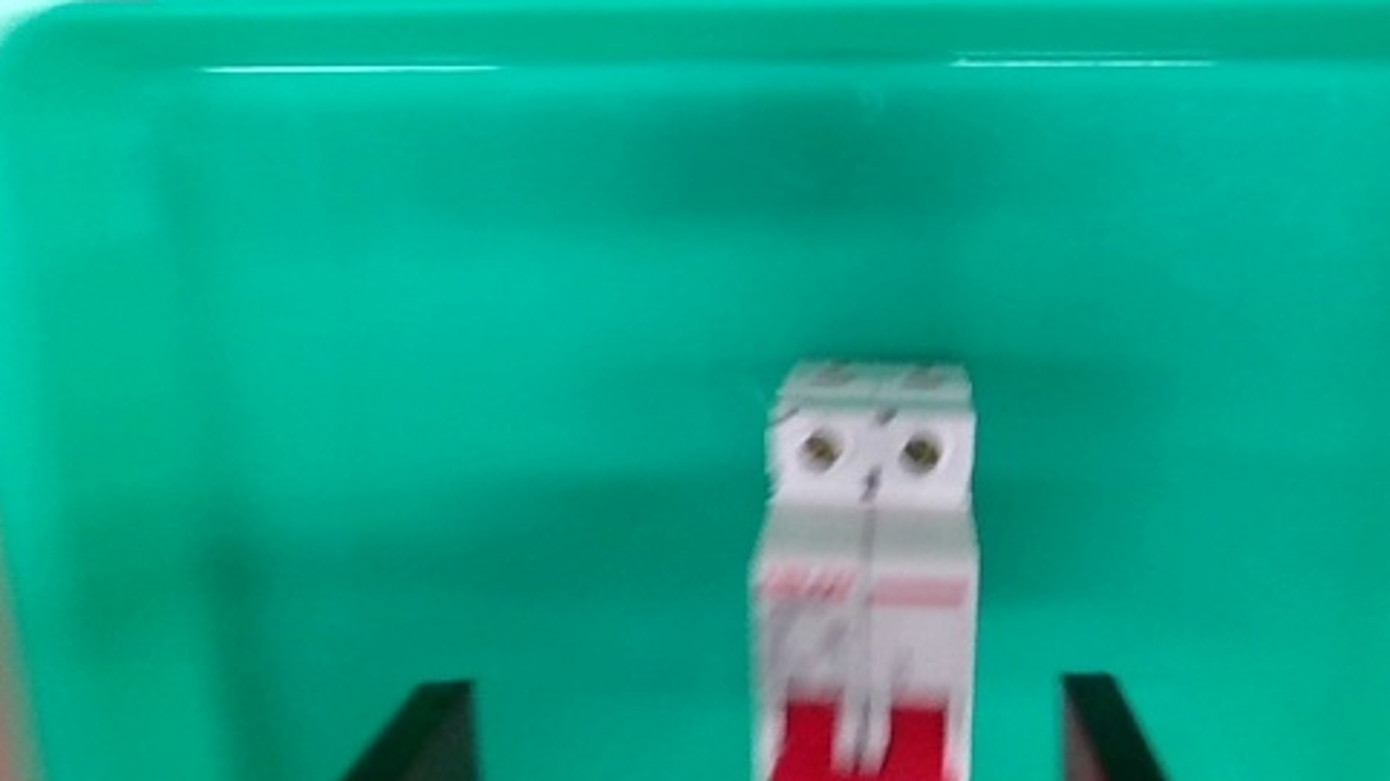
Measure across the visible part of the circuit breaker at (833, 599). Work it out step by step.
Real size ≈ 3.6 cm
Endpoints: (754, 599), (976, 599)
Size in pixels = 976 − 754 = 222 px
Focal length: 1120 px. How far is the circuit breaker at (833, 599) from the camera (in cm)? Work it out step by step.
Depth = focal length × real size ÷ size in pixels = 1120 × 3.6 ÷ 222 = 18.2 cm
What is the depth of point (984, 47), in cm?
21.7
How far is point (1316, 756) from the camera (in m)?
0.249
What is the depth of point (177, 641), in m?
0.256
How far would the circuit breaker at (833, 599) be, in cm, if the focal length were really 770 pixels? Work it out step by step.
Depth = focal length × real size ÷ size in pixels = 770 × 3.6 ÷ 222 = 12.5 cm
